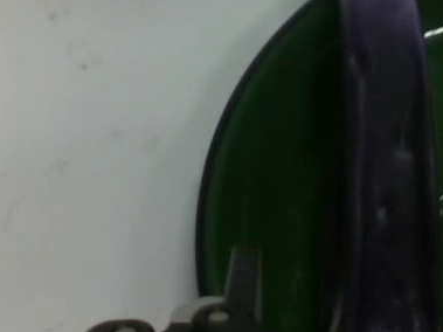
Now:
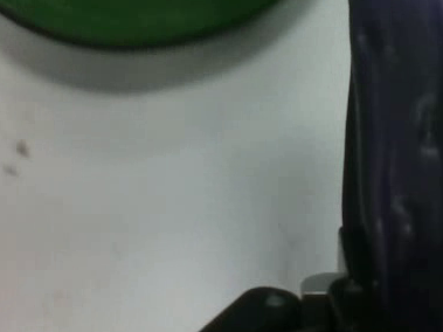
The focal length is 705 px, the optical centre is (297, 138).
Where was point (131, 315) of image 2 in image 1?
out of view
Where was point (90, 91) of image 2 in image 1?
out of view
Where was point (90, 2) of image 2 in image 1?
out of view
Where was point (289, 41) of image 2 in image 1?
out of view
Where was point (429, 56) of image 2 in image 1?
moved
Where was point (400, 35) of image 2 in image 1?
moved
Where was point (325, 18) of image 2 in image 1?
out of view
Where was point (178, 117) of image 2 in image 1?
out of view
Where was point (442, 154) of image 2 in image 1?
moved
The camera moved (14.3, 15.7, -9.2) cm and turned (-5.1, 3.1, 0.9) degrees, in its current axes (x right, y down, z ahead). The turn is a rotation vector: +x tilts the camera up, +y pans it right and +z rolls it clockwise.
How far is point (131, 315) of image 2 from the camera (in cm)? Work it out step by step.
Match in image 1: out of view, so can't triangulate
Depth by eye ≈ 32.6 cm
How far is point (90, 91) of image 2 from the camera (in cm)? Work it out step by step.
Match in image 1: out of view, so can't triangulate
Depth by eye ≈ 34.9 cm
